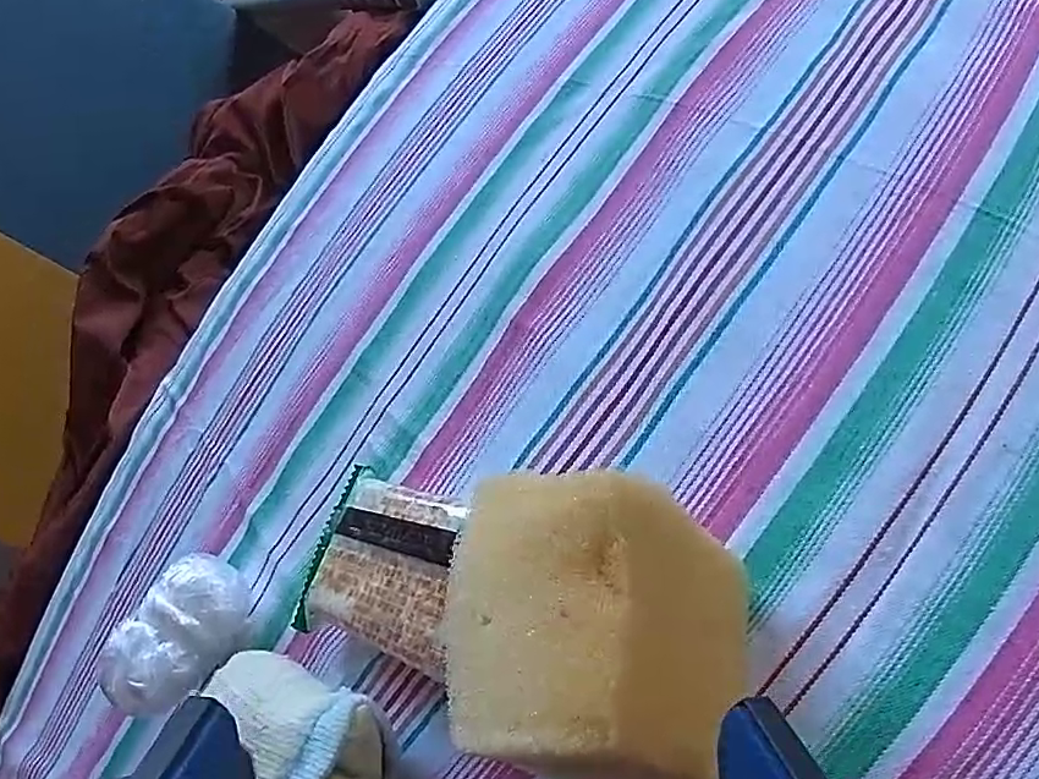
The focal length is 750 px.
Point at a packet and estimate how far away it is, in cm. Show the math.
Pixel: (390, 566)
Edges: (371, 643), (428, 498)
Size in the image = √((428 − 371)² + (643 − 498)²) = 156 px
True size ≈ 4.5 cm
Depth = focal length × true size ÷ size in the image = 750 × 4.5 ÷ 156 = 21.6 cm
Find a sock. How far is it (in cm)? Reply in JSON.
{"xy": [317, 774], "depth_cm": 19.2}
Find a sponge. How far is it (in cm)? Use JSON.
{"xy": [598, 636], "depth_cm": 12.0}
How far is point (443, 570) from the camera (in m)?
0.204
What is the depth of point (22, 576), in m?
0.456
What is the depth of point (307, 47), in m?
0.703
